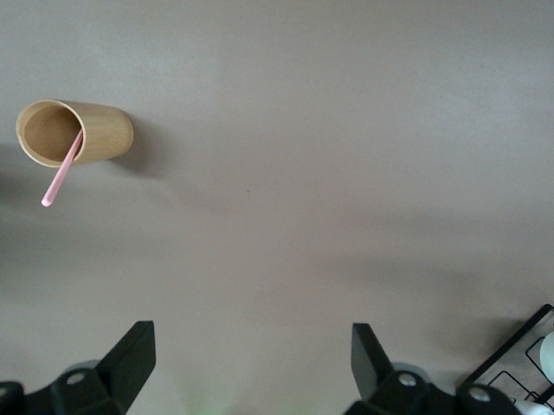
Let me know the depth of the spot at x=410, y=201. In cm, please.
Roughly 52.5 centimetres from the viewpoint.
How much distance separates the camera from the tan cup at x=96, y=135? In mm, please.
Maybe 412 millimetres.
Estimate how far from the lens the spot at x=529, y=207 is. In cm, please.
Looks like 52.1 centimetres.
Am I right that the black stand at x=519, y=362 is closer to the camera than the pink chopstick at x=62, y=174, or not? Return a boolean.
false
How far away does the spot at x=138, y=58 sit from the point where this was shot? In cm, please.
48.7 centimetres from the camera.
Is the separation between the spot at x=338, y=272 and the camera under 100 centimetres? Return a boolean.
true
